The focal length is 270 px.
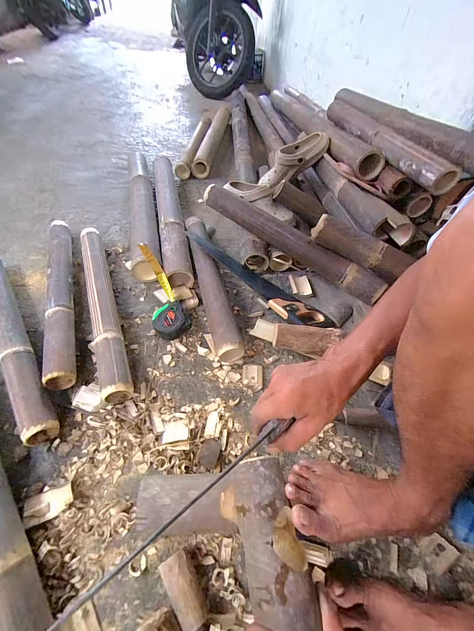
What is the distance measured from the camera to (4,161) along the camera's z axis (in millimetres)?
1001

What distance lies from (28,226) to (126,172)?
1.381ft

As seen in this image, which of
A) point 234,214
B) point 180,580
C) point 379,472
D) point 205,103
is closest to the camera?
point 180,580

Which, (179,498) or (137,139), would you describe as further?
(137,139)

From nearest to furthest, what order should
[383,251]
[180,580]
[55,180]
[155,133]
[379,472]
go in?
[180,580] < [379,472] < [383,251] < [55,180] < [155,133]

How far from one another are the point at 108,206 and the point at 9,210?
0.965 ft

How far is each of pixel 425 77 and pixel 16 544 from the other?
1310 millimetres

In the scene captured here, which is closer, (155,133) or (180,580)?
(180,580)

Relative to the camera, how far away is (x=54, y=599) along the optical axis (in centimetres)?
36.7

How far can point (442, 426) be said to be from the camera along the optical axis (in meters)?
0.24

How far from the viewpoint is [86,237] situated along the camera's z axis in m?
0.75

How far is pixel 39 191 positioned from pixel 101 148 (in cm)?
37.8

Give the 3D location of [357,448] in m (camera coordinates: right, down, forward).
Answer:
(0.223, 0.247, 0.509)

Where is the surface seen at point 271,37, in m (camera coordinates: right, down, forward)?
(0.206, -1.680, 1.651)

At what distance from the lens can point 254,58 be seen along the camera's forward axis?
176.4 centimetres

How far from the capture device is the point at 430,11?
2.547 feet

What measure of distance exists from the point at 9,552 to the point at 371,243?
2.692 feet

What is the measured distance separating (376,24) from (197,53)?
113.2 centimetres

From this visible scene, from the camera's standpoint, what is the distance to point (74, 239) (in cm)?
82.3

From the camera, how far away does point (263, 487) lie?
36.5 cm

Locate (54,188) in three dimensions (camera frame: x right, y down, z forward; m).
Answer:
(-0.641, -0.446, 0.960)

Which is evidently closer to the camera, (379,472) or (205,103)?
(379,472)

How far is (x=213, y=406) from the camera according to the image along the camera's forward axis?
0.55m
